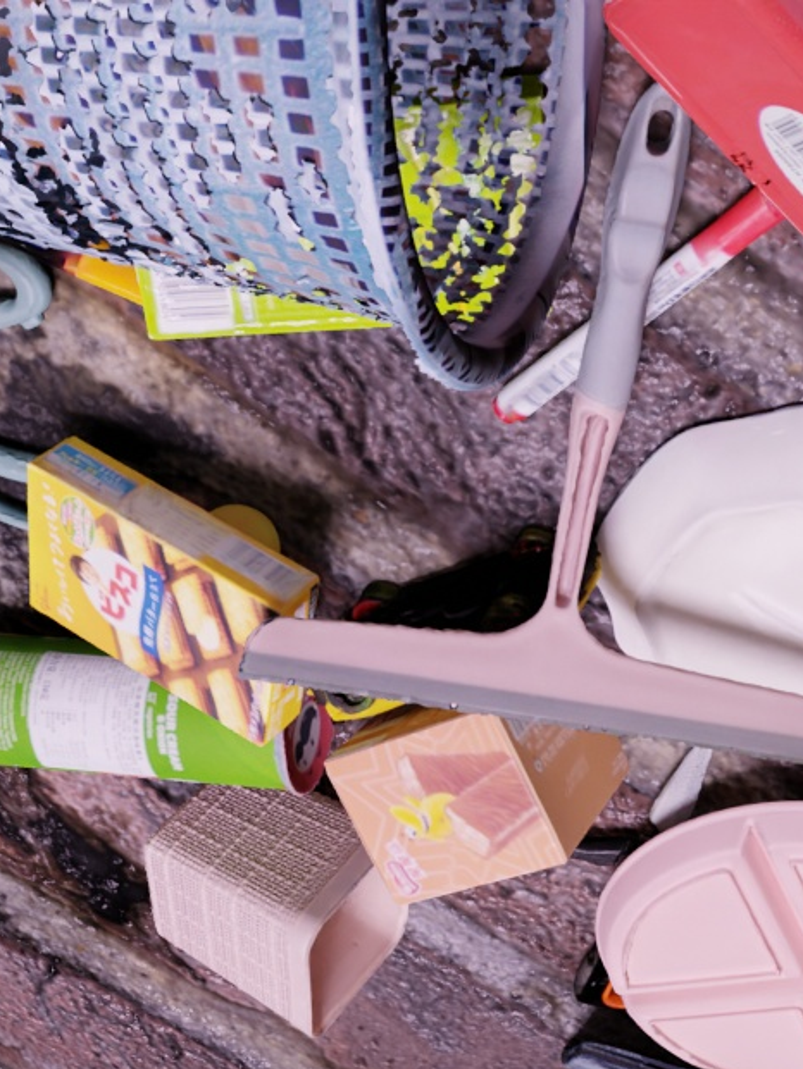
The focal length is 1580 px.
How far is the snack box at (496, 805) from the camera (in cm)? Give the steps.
Edges: (348, 817), (624, 748)
Physical span ≈ 13.0 cm
Span in the image = √((624 - 348)² + (817 - 748)²) = 284 px
Depth = focal length × physical span / span in the image = 1580 × 13.0 / 284 = 72.3 cm
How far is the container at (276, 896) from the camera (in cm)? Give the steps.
Edges: (171, 818), (383, 961)
Physical span ≈ 13.2 cm
Span in the image = √((383 - 171)² + (961 - 818)²) = 256 px
Depth = focal length × physical span / span in the image = 1580 × 13.2 / 256 = 81.5 cm
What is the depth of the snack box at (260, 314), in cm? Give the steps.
Edges: (144, 311), (477, 311)
Physical span ≈ 12.4 cm
Span in the image = 477 - 144 = 333 px
Depth = focal length × physical span / span in the image = 1580 × 12.4 / 333 = 58.8 cm
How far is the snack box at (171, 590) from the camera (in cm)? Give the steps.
Edges: (29, 524), (308, 694)
Physical span ≈ 14.5 cm
Span in the image = √((308 - 29)² + (694 - 524)²) = 327 px
Depth = focal length × physical span / span in the image = 1580 × 14.5 / 327 = 70.1 cm
